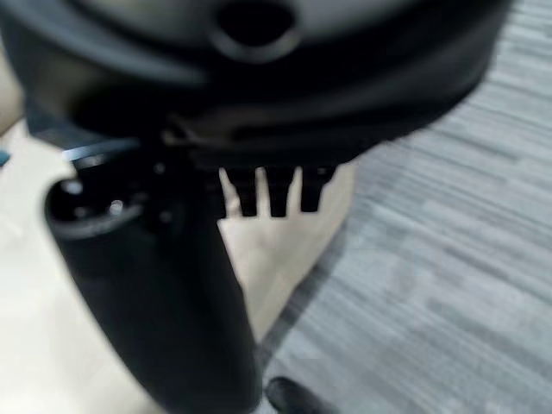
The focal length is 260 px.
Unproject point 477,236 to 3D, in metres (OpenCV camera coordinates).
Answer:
(0.490, 0.050, 0.631)

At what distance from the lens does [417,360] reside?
548 millimetres

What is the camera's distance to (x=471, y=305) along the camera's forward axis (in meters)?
0.57

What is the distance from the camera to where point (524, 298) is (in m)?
0.55

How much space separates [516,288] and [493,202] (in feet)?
0.72

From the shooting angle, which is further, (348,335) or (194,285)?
(348,335)

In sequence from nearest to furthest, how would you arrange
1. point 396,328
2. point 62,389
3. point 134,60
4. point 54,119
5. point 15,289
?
1. point 134,60
2. point 54,119
3. point 62,389
4. point 15,289
5. point 396,328

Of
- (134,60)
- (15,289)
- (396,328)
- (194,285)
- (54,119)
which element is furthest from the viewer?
(396,328)

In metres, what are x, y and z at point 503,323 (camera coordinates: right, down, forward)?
(0.474, 0.222, 0.537)

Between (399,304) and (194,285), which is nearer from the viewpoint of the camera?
(194,285)

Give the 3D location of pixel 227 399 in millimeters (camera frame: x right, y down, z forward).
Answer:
(-21, 80, 114)

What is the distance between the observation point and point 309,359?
60.8 centimetres

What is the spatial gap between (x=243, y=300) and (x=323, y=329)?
57.2 cm

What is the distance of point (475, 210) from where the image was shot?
2.172 feet

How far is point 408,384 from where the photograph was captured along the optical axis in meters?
0.54

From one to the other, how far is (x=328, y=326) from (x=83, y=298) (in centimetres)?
62.2

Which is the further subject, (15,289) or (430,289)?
(430,289)

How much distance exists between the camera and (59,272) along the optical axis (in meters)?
0.34

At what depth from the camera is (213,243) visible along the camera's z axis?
0.09m

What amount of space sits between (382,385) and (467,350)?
0.612 ft

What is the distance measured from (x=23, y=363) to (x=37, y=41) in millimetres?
426

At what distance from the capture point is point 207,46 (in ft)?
0.14
